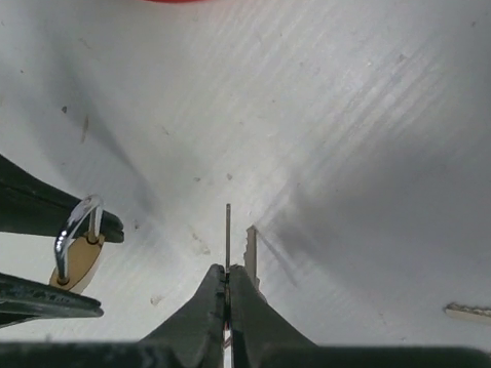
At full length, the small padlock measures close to 4 centimeters.
